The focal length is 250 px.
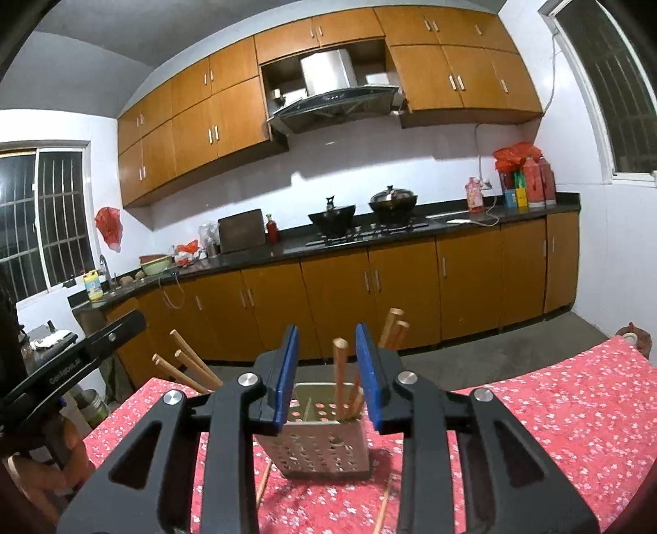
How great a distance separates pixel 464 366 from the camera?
121.4 centimetres

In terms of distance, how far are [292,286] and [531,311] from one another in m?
1.589

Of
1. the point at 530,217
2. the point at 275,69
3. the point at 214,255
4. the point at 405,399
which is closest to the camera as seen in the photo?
the point at 405,399

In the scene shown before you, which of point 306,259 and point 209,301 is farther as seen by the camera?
point 209,301

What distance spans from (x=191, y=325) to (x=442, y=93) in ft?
7.774

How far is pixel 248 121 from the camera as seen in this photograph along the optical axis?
144.3 centimetres

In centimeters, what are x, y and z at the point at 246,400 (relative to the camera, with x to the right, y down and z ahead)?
(-2.6, 4.3, 7.1)

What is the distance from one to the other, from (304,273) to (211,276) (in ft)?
2.063

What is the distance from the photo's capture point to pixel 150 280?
158.7cm

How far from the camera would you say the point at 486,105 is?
117.9 centimetres

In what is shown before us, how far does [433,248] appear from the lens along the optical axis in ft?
4.201

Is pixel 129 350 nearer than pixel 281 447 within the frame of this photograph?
No

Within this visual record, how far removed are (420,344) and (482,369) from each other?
0.432 metres

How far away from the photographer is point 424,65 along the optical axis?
118.0cm

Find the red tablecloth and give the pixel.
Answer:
(554, 410)

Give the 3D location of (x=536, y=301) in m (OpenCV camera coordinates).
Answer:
(1.374, 0.230, 1.245)

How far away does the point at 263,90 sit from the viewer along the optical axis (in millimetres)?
1378

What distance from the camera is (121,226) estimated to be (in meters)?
1.734

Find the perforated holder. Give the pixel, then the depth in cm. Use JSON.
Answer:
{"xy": [324, 447], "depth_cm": 23.2}
